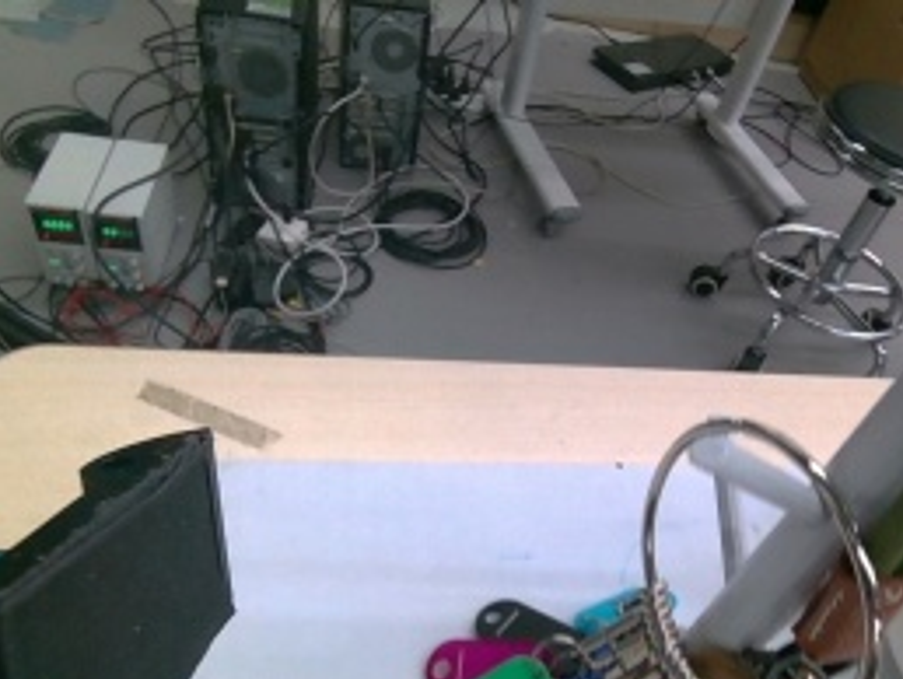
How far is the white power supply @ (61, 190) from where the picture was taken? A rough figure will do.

It's about 114 cm away.

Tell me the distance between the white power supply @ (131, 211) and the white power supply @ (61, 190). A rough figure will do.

Close to 11 cm.

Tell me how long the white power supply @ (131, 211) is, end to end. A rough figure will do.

24 cm end to end.

